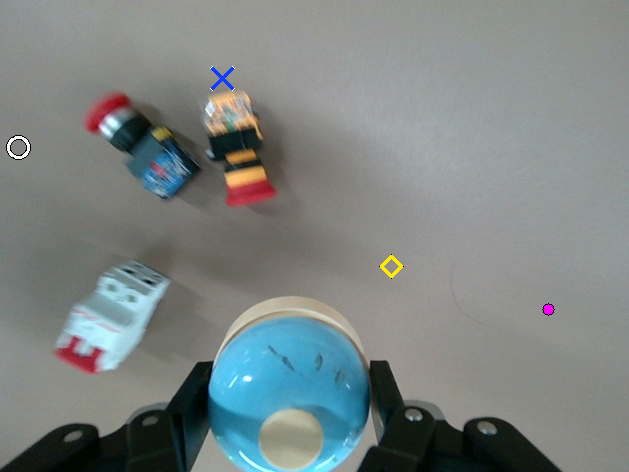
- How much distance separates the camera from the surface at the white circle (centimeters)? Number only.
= 30.2
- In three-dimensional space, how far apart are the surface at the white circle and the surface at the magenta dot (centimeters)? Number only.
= 45.1
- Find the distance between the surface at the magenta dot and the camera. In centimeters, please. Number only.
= 31.2
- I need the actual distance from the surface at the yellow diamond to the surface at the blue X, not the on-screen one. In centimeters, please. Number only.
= 19.5
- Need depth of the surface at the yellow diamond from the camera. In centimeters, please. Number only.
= 31.1
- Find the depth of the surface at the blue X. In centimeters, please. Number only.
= 27.9
